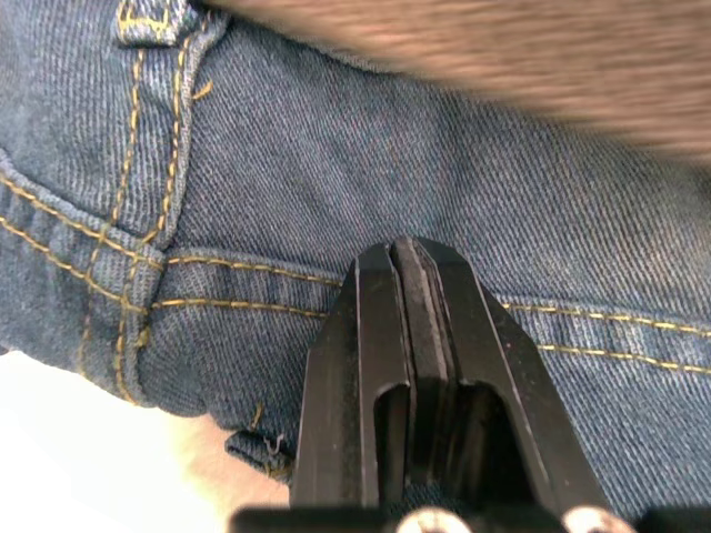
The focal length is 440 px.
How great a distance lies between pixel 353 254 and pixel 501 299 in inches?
1.29

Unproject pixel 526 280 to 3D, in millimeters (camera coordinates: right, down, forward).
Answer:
(35, 4, 91)

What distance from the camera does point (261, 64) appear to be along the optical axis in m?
0.098

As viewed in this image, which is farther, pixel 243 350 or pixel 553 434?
pixel 243 350

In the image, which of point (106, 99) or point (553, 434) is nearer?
point (553, 434)

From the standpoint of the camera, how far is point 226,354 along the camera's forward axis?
0.089 metres

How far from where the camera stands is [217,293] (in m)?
0.090

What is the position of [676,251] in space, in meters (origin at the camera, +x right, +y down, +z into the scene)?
(0.063, -0.002, 0.085)

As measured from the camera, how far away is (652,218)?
0.086 meters

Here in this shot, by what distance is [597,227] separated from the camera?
88 millimetres

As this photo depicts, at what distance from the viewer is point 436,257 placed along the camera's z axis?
80mm

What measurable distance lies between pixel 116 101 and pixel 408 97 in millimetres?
62

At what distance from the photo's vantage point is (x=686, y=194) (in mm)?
84

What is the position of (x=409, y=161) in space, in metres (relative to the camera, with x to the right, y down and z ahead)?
(0.012, -0.023, 0.099)

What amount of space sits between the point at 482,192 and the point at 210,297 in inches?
2.41

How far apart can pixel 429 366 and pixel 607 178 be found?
0.057 m

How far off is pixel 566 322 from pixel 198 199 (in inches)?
3.16

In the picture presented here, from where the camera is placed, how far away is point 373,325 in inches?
2.54

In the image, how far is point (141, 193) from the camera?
0.090m
